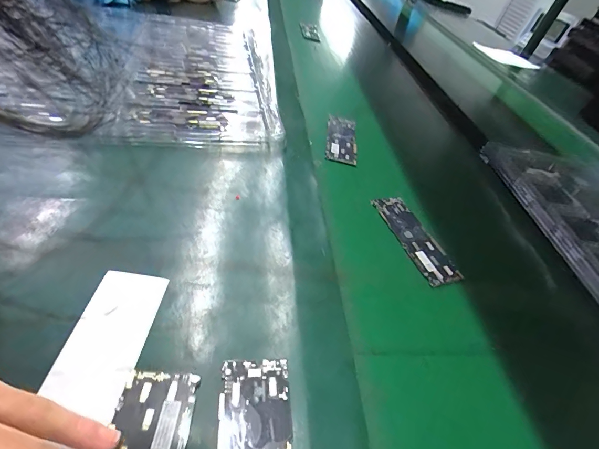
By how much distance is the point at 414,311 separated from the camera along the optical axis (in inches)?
11.78

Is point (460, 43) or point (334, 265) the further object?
point (460, 43)

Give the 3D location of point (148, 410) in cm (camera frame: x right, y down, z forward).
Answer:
(-9.1, 11.2, 19.8)

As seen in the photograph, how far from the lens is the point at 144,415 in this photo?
0.196 meters

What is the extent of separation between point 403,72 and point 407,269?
2.080 ft

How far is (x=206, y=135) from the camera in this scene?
0.409 metres

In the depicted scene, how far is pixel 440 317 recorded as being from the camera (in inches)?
11.91

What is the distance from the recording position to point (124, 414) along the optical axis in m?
0.194

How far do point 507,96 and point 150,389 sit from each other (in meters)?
1.067

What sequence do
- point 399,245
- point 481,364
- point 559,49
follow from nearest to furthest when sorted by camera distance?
point 481,364, point 399,245, point 559,49

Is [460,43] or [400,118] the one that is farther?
[460,43]

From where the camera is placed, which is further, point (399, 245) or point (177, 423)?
point (399, 245)

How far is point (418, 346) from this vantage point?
275 mm

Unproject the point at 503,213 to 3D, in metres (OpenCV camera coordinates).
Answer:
(0.302, -0.017, 0.490)

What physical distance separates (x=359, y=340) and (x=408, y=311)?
63 millimetres

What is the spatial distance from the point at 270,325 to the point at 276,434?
79 millimetres

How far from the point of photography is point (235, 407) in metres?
0.209

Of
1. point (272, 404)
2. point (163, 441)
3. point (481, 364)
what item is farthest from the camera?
point (481, 364)

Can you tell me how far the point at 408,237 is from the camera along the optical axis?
1.204ft

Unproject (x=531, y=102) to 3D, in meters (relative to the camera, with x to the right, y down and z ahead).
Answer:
(0.617, -0.325, 0.882)

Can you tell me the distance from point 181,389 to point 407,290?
0.685 ft

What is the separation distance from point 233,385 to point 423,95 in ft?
2.477

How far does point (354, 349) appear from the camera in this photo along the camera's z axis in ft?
0.834
